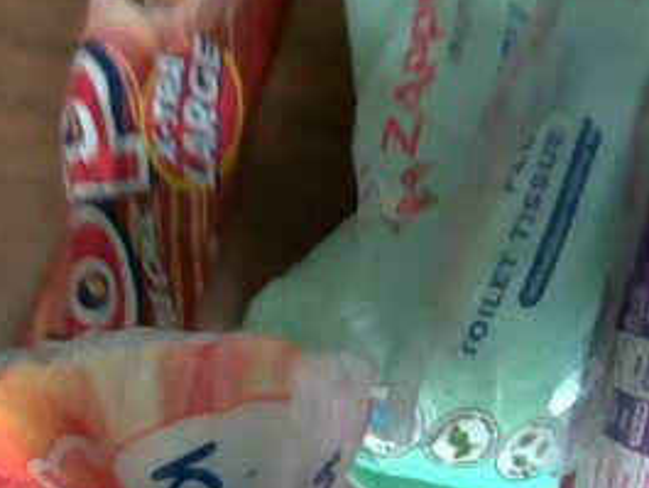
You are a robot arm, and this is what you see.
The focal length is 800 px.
Which is more close to camera, the spot at pixel (x=47, y=170) or the spot at pixel (x=451, y=261)?
The spot at pixel (x=451, y=261) sits closer.

Find the depth of the spot at pixel (x=155, y=82). Use metres.
Somewhere near 0.159m.

Estimate how far from the lens the spot at pixel (x=380, y=57) is. Use metres.
Approximately 0.144m.

For this image, determine the depth of the spot at pixel (x=601, y=459). Use metres.
About 0.143m.

At what distance from the camera does the spot at pixel (x=77, y=170) appear, in metres?
Maybe 0.158m.

Distance of the spot at pixel (x=361, y=84) from the lens, in metres?
0.149m, roughly.

Could you tell me how far apart the spot at pixel (x=47, y=170) and the spot at pixel (x=451, y=261) really are, in metres?
It comes to 0.098m.

how far is it the spot at pixel (x=361, y=84) to the spot at pixel (x=77, y=170)
Use metres.
I'd say 0.059m.

